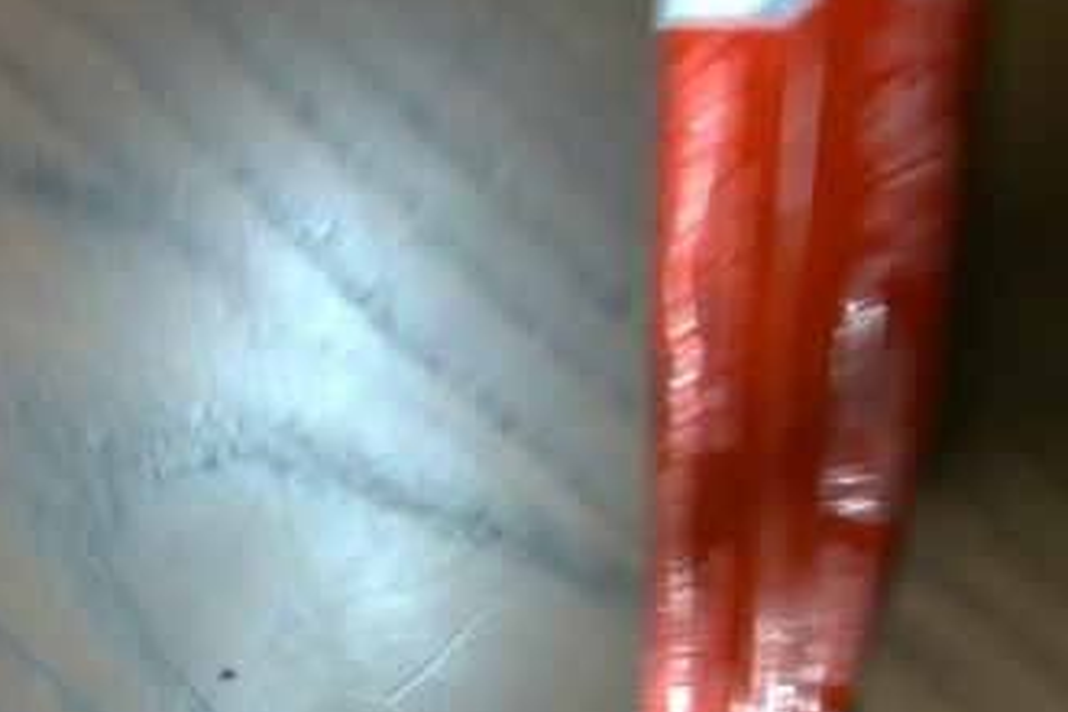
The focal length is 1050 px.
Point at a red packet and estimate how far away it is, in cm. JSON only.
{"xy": [807, 21], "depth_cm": 10.1}
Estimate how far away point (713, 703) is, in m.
0.134
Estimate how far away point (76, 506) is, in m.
0.149
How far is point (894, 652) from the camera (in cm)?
13.3
